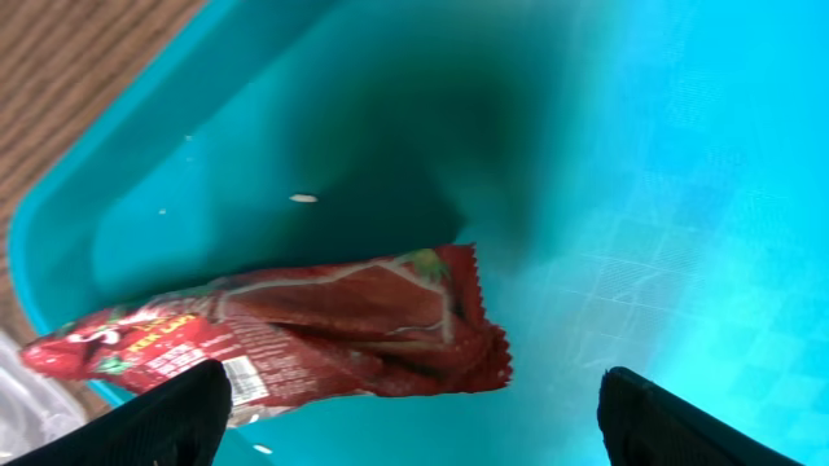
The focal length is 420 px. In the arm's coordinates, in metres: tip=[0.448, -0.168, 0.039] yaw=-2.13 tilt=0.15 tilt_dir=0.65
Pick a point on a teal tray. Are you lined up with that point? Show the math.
Teal tray: pixel (588, 135)
Where the gripper would land: (419, 348)
Error right in the image ≈ 0.040 m
Error up in the image ≈ 0.050 m
Image right, in the arm's axes = (cos(yaw), sin(yaw)) = (cos(-2.13), sin(-2.13)) = (-0.531, -0.848)
Image up, in the arm's axes = (-sin(yaw), cos(yaw)) = (0.848, -0.531)
Move = error right × image right + error up × image up = 0.040 × (-0.531, -0.848) + 0.050 × (0.848, -0.531) = (0.021, -0.060) m
Goal = tip + move = (0.448, -0.168) + (0.021, -0.060) = (0.469, -0.228) m
Distance to move = √(0.021² + (-0.060)²) = 0.064 m
Lined up (within 0.02 m)? 0.064 ≥ 0.02, so no
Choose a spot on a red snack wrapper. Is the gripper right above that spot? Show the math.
Red snack wrapper: pixel (317, 332)
Where the gripper would land: (419, 348)
Error right in the image ≈ -0.027 m
Error up in the image ≈ 0.001 m
Image right, in the arm's axes = (cos(yaw), sin(yaw)) = (cos(-2.13), sin(-2.13)) = (-0.531, -0.848)
Image up, in the arm's axes = (-sin(yaw), cos(yaw)) = (0.848, -0.531)
Move = error right × image right + error up × image up = -0.027 × (-0.531, -0.848) + 0.001 × (0.848, -0.531) = (0.015, 0.022) m
Goal = tip + move = (0.448, -0.168) + (0.015, 0.022) = (0.463, -0.146) m
Distance to move = √(0.015² + 0.022²) = 0.027 m
Lined up (within 0.02 m)? 0.027 ≥ 0.02, so no
